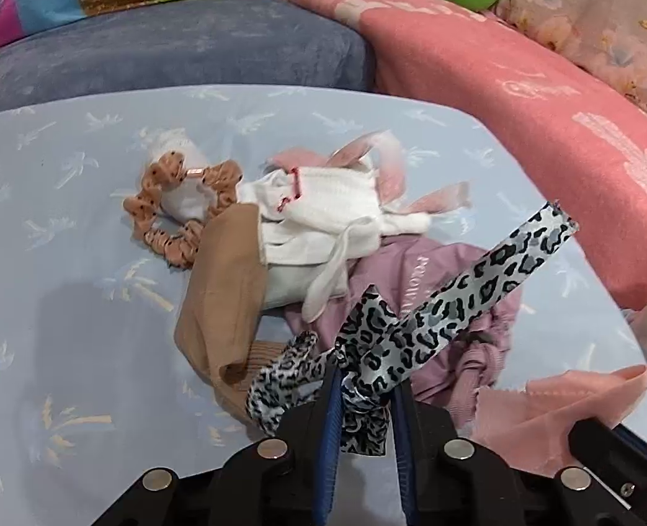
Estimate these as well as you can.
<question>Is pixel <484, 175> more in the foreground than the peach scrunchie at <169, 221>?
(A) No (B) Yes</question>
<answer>A</answer>
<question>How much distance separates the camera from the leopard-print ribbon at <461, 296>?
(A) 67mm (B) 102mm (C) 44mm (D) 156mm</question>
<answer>B</answer>
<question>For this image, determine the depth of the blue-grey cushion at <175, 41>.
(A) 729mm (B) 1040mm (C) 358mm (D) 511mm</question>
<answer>D</answer>
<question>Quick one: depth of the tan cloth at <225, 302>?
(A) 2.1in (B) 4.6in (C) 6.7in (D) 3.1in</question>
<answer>C</answer>
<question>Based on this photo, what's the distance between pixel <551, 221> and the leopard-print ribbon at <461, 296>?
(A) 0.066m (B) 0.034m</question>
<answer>B</answer>
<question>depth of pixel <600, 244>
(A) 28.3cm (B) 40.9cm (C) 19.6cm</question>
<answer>B</answer>
